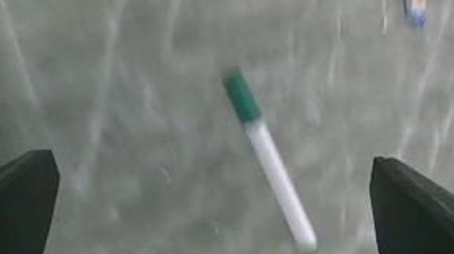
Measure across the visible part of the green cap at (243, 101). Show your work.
Real size: about 3.1 cm
Opposite edges: (228, 71), (252, 120)
Size in the image = sqrt((252 - 228)^2 + (120 - 71)^2) = 55 px
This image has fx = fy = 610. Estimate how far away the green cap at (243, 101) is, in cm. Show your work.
Depth = focal length * real size / size in the image = 610 * 3.1 / 55 = 34.4 cm
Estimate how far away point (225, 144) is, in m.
0.348
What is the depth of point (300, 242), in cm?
37.5
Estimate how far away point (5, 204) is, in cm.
11.5
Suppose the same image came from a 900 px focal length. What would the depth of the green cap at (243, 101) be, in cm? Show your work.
Depth = focal length * real size / size in the image = 900 * 3.1 / 55 = 50.7 cm
